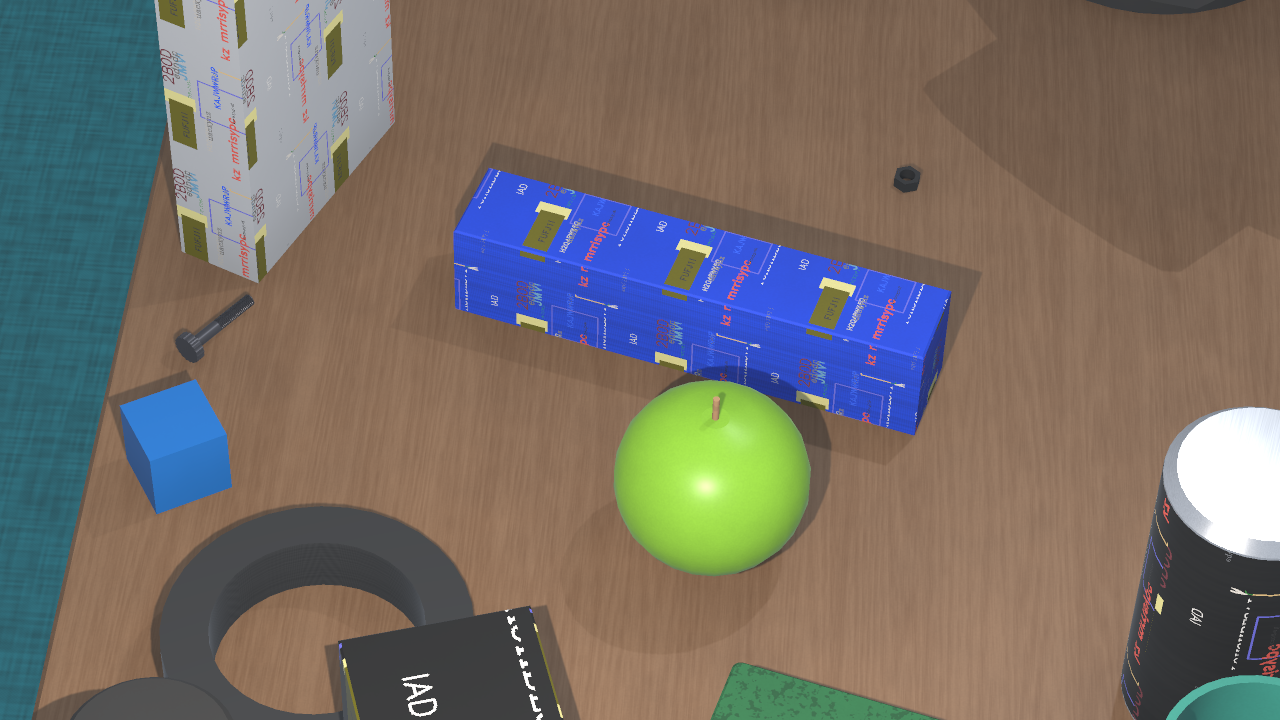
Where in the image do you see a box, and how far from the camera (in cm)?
(701, 300), 131.1 cm

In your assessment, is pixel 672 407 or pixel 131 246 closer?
pixel 672 407

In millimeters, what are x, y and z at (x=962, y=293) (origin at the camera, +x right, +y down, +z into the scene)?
(127, -26, 1376)

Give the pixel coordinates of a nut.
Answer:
(906, 174)

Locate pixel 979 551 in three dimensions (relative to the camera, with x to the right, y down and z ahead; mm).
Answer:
(125, 70, 1288)

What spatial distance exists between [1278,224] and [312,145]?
38.7 centimetres

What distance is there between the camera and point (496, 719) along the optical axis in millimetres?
1118

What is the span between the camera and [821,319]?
1304mm

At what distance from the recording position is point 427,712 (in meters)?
1.120

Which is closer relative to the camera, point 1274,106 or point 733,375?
point 733,375

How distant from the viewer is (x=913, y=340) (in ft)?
4.259

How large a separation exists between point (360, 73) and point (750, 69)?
0.174 meters

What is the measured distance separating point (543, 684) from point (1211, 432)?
0.783 feet

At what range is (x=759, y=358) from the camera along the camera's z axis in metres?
1.323

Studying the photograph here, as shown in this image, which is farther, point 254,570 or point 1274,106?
point 1274,106

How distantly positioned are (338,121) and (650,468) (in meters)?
0.230

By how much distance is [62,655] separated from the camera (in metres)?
1.247

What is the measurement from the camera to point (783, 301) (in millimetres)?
1310

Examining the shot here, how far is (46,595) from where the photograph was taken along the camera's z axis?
231.6 cm
